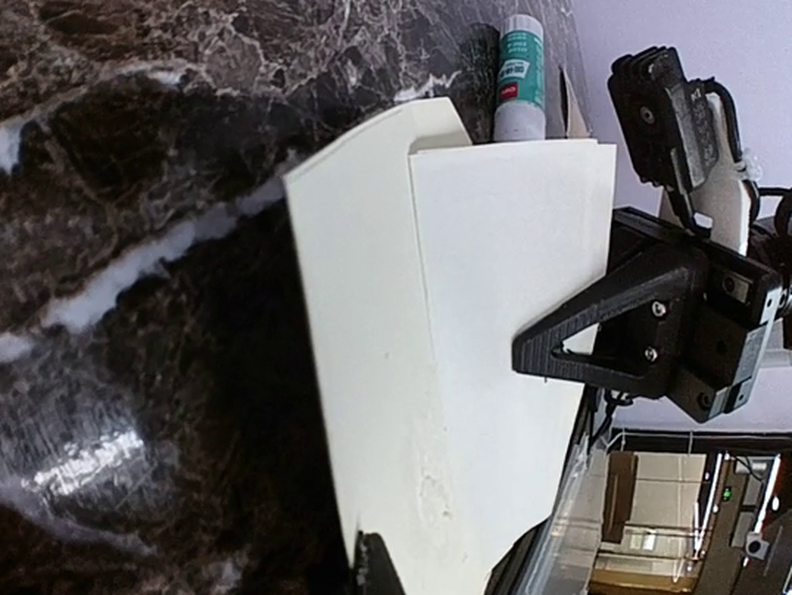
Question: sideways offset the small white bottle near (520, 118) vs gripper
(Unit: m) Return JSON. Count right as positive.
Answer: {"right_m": 0.072}

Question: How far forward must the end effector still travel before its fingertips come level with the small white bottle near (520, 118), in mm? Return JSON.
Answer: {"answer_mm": 151}

